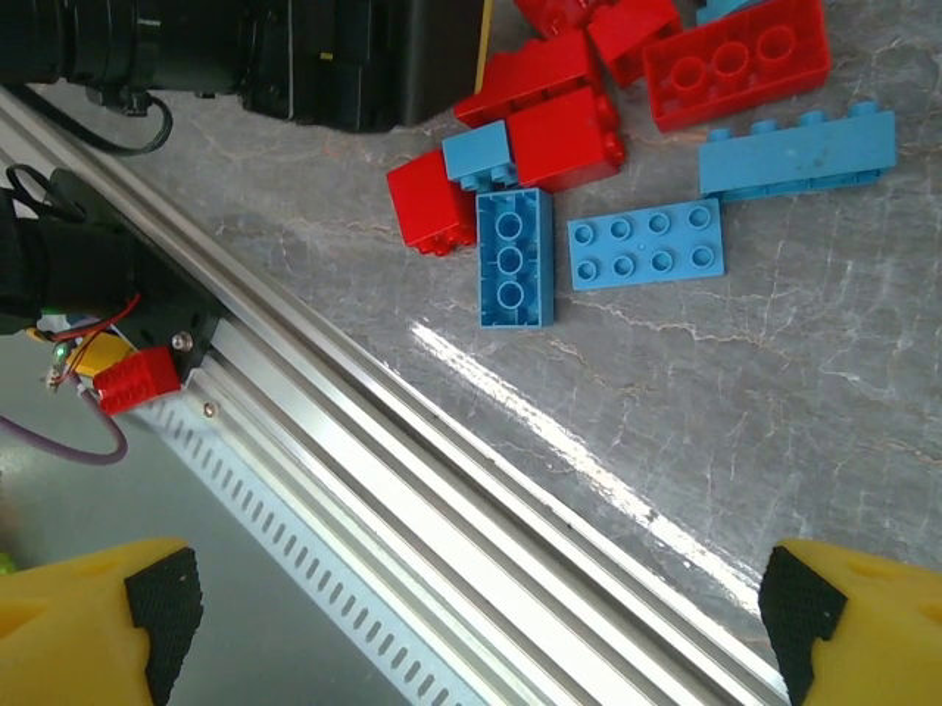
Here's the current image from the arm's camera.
<question>To approach the red lego at (760, 55) from the side away from the light-blue brick at (515, 219), do I come in from the right or left, in the camera view?</question>
<answer>Right</answer>
<question>Dragging a cursor across the photo from the right edge to the left edge, which would it pass first, the light-blue brick at (515, 219) or the light-blue lego at (819, 155)?</question>
<answer>The light-blue lego</answer>
